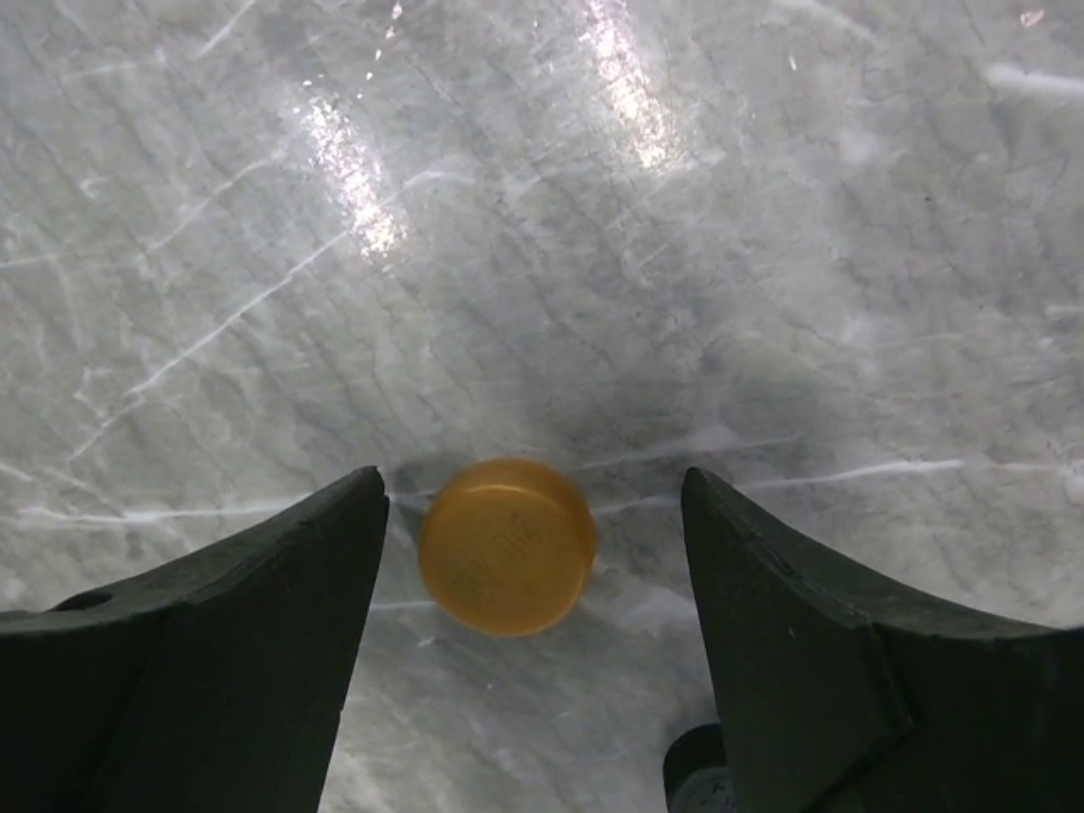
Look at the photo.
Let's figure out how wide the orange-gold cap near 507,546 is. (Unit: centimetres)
4.0 centimetres
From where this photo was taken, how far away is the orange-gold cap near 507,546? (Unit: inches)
5.8 inches
